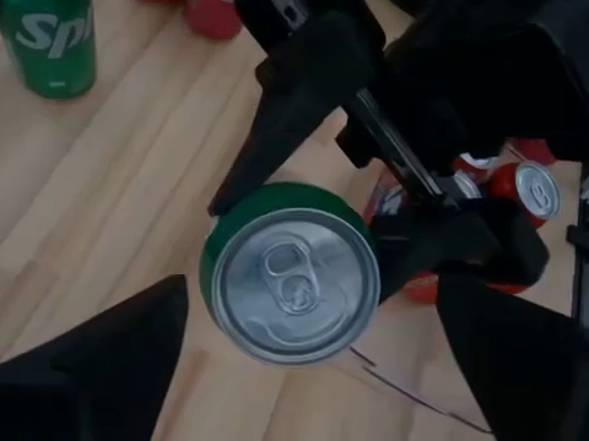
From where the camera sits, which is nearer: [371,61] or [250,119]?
[371,61]

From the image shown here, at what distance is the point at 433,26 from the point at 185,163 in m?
0.25

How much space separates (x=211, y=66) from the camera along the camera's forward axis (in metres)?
0.41

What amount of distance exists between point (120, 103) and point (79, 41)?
8.2cm

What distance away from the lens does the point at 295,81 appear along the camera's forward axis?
14.8 cm

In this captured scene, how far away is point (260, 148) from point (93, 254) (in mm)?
234

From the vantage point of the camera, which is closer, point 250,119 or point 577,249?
point 250,119

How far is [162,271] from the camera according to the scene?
332 millimetres

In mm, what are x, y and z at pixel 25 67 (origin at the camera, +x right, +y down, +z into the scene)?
(-205, -116, 290)

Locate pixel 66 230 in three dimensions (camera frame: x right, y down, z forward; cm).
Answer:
(-18.4, 0.8, 31.0)

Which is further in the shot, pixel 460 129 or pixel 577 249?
pixel 577 249

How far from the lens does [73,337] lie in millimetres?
68

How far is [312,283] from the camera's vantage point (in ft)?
0.43

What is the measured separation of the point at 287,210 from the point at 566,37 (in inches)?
4.02

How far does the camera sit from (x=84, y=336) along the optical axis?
2.65 inches

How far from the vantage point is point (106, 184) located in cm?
33.3

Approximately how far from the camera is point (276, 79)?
0.535 ft
